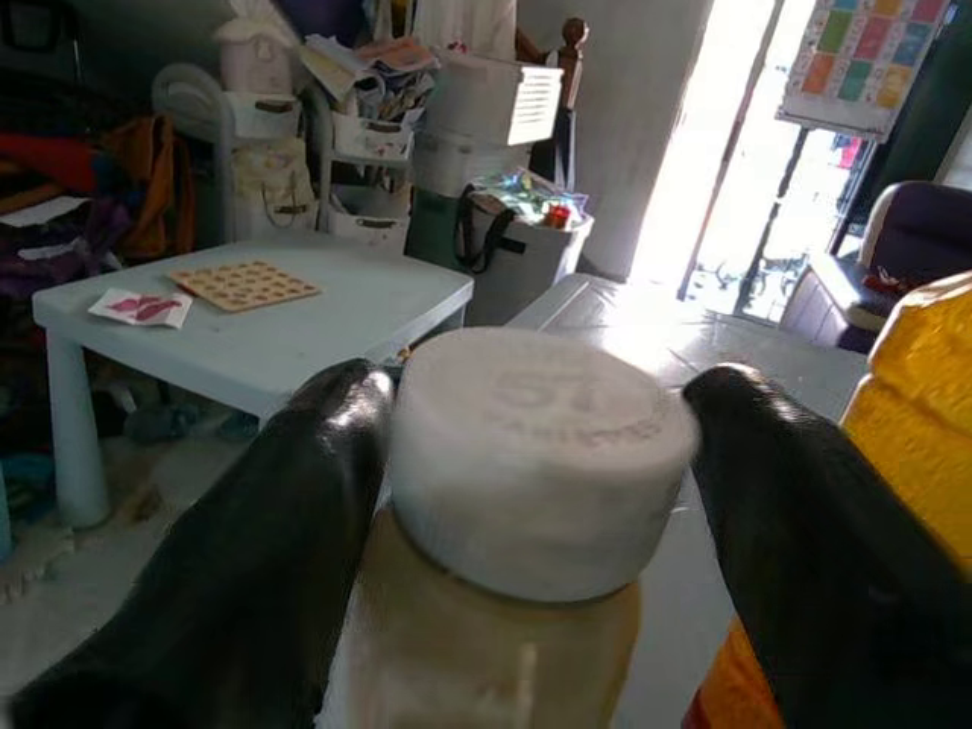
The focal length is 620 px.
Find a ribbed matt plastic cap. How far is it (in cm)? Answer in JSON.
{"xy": [541, 454], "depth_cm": 6.9}
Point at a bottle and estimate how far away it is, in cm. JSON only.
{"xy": [908, 410], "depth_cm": 13.7}
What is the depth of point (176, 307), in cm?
98.6
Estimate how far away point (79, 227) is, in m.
1.15
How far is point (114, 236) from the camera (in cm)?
118.2
